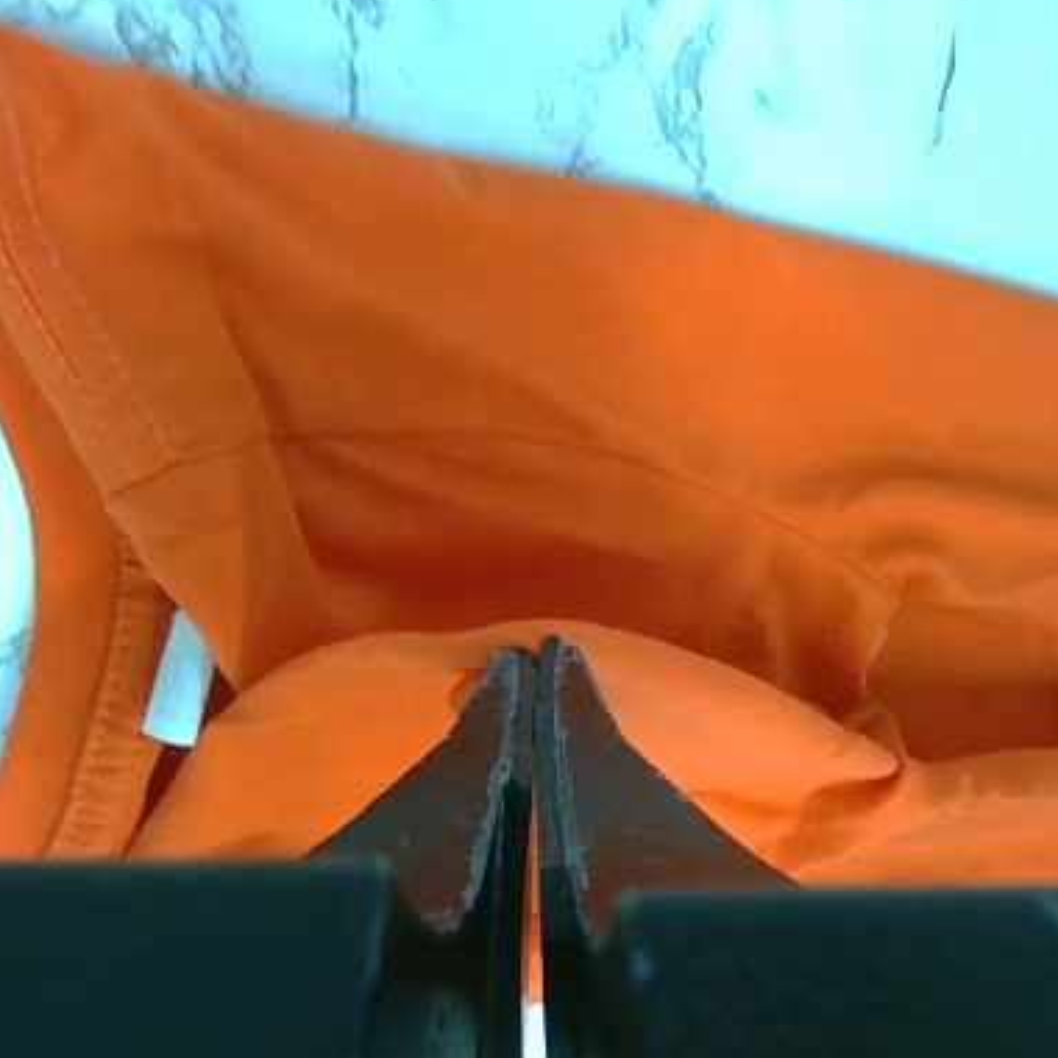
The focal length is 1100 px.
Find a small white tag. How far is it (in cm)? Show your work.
Position in the image: (182, 680)
Endpoints: (168, 741), (197, 633)
Apparent size = √((197 − 168)² + (741 − 633)²) = 112 px
True size ≈ 2.3 cm
Distance from the camera = focal length × true size / apparent size = 1100 × 2.3 / 112 = 22.6 cm
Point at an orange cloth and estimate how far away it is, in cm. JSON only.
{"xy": [967, 577], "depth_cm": 31.9}
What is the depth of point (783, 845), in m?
0.302
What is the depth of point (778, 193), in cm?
25.7
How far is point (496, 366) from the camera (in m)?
0.240
